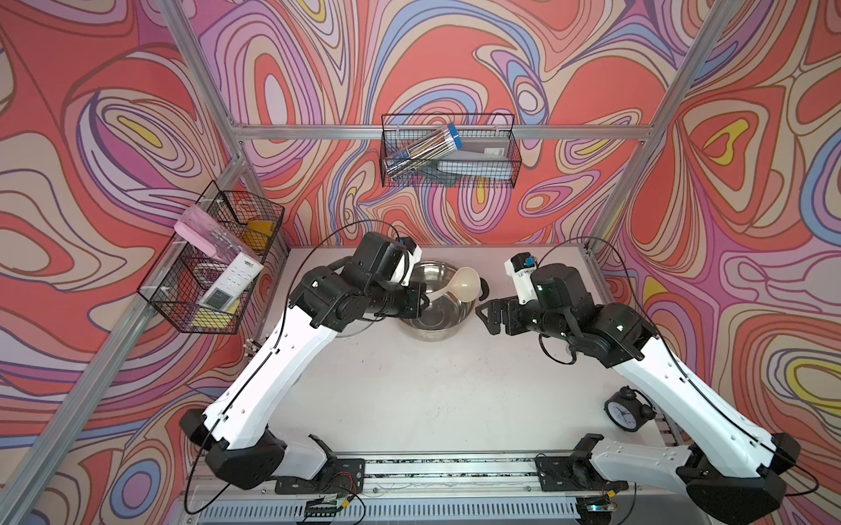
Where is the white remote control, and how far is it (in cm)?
(235, 274), 69.2 cm
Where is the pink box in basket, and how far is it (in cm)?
(209, 232), 72.9 cm
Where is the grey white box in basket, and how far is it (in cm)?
(489, 156), 90.1 cm
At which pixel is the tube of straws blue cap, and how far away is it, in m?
(444, 141), 0.789 m
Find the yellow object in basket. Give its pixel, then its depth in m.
(257, 232), 0.793 m
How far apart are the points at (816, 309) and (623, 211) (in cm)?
59.8
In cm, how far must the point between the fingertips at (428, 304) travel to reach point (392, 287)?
14.0
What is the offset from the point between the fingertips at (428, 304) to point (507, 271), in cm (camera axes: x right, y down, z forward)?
15.3, -6.7, -3.7
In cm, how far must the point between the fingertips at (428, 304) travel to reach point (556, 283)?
26.4
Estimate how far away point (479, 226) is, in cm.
121.0
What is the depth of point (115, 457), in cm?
57.5
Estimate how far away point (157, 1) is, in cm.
67.4
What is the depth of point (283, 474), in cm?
53.4
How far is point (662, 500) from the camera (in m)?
0.725
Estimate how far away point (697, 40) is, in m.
0.751
